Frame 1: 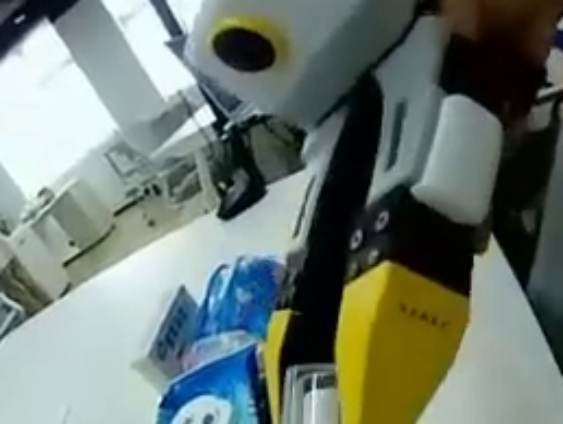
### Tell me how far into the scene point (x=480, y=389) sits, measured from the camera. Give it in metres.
0.3 metres.

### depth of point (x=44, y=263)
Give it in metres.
3.6 metres.

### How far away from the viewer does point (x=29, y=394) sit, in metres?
0.7 metres.

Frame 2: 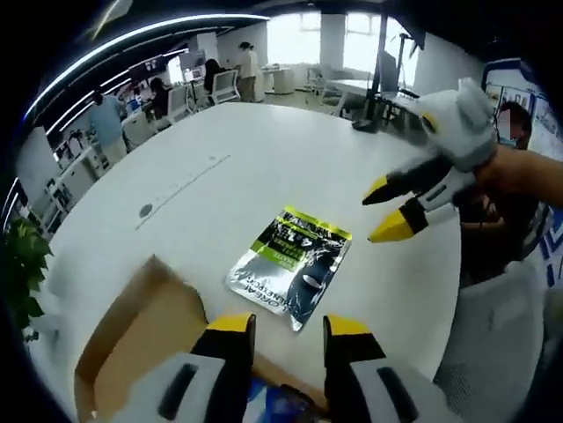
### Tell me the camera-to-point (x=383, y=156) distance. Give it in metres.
0.4 metres.

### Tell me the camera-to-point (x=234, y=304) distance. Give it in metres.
0.2 metres.

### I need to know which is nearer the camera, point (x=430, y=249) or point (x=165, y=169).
Point (x=430, y=249).

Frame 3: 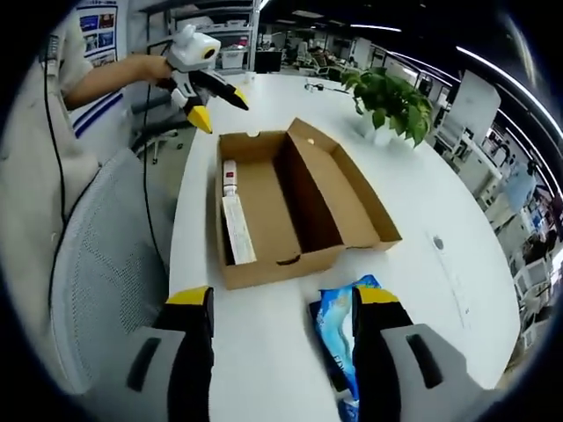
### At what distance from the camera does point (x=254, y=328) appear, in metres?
0.2 metres.

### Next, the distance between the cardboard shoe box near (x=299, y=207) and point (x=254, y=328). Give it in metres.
0.2 metres.

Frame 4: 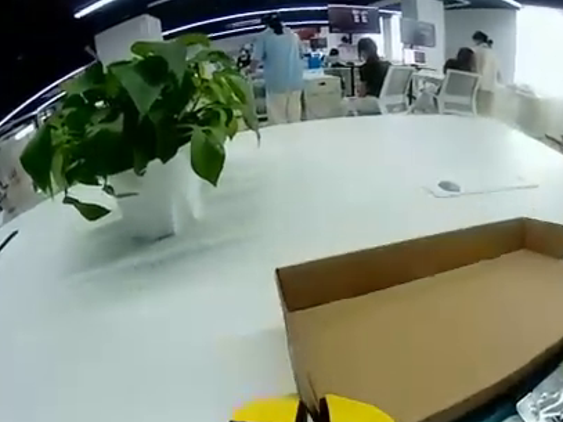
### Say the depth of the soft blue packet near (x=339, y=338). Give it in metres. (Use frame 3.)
0.2 metres.

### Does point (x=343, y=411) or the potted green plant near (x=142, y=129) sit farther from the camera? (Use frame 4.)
The potted green plant near (x=142, y=129).

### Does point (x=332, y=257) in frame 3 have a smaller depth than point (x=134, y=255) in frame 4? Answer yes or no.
Yes.

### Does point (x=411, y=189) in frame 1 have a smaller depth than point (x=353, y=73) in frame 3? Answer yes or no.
Yes.

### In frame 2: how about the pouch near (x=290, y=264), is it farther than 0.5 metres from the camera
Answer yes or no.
No.

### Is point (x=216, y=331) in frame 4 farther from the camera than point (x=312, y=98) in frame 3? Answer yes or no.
No.

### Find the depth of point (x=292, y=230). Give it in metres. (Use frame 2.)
0.3 metres.

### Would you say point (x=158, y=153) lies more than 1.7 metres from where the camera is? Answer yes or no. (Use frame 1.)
Yes.

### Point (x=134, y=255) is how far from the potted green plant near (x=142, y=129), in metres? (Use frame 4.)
0.2 metres.

